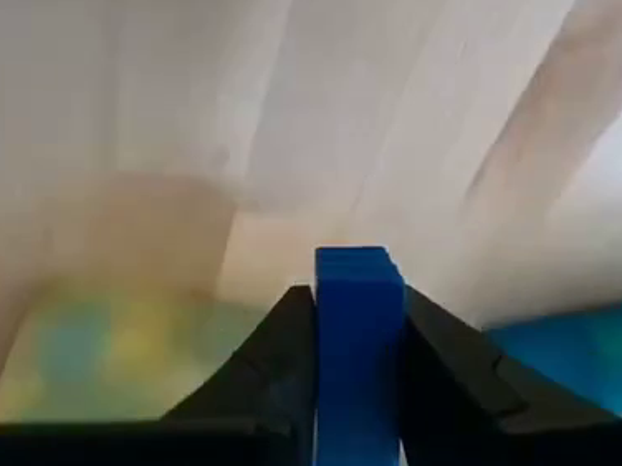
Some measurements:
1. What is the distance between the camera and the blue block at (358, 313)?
8.5 cm
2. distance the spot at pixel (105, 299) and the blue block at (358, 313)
16.5 cm
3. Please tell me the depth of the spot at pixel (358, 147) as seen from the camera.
19.7 cm
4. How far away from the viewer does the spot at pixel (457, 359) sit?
7.4 cm
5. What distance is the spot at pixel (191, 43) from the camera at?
15.8 cm
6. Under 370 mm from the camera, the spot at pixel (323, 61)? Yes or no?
yes
